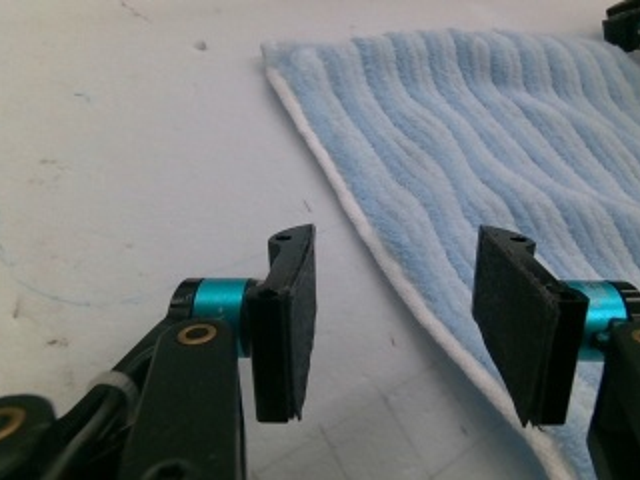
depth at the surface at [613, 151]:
211 mm
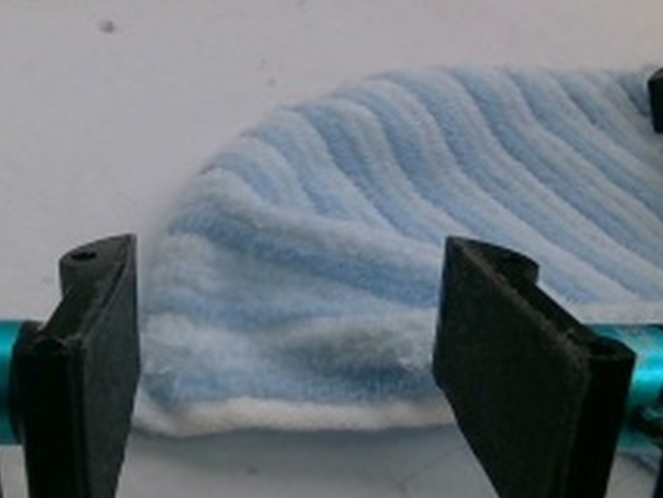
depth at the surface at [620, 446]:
81 mm
